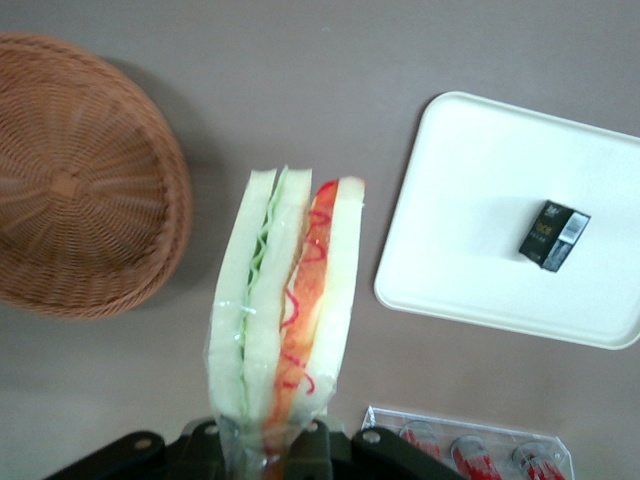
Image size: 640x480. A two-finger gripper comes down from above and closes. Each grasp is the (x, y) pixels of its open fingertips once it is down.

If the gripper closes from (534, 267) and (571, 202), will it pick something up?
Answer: Yes

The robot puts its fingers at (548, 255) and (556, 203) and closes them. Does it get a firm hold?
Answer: No

